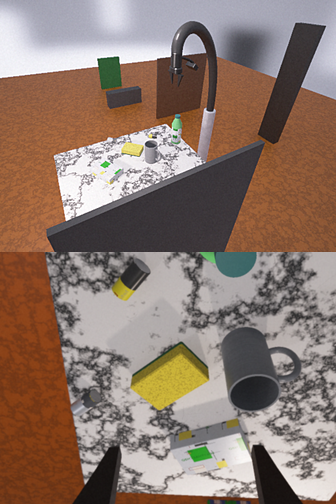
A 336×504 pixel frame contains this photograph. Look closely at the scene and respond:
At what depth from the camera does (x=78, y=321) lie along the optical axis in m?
0.50

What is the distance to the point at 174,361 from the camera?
0.51m

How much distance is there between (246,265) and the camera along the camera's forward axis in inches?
9.80

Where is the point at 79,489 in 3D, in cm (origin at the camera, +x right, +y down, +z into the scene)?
(-63.0, 80.2, 248.1)

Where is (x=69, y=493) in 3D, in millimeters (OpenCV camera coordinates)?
(-716, 836, 2515)

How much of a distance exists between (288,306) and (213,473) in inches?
16.85

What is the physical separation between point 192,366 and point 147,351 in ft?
0.25

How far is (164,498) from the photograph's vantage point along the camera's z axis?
254.5 cm

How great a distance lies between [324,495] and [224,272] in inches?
29.59

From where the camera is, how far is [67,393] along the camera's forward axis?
1.84 meters

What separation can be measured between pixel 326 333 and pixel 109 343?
33.0 centimetres

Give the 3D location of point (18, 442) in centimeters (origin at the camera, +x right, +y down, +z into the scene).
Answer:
(-90.6, 38.7, 212.5)

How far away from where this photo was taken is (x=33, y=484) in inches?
96.05

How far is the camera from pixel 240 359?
1.472 feet

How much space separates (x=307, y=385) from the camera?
57.4 cm

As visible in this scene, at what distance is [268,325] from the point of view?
1.628 feet

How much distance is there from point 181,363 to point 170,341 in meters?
0.04
